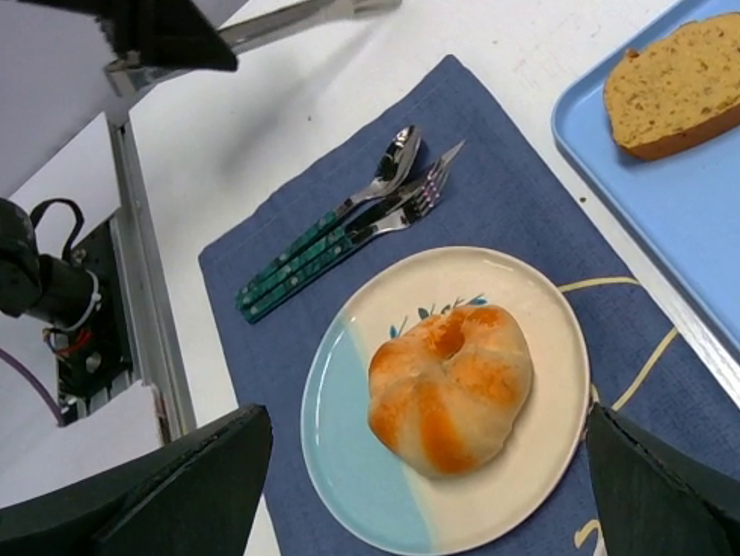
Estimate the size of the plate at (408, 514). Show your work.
Actual size ≈ 20.7 cm
Opposite edges: (373, 545), (515, 260)
Size in pixels = √((515 − 373)² + (545 − 260)²) = 318 px
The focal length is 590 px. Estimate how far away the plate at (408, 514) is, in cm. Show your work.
Distance from the camera = focal length × actual size / size in pixels = 590 × 20.7 / 318 = 38.4 cm
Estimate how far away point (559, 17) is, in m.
0.464
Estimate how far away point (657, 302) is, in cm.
35.2
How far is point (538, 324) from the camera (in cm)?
37.7
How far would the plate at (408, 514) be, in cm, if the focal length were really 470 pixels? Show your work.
Distance from the camera = focal length × actual size / size in pixels = 470 × 20.7 / 318 = 30.6 cm
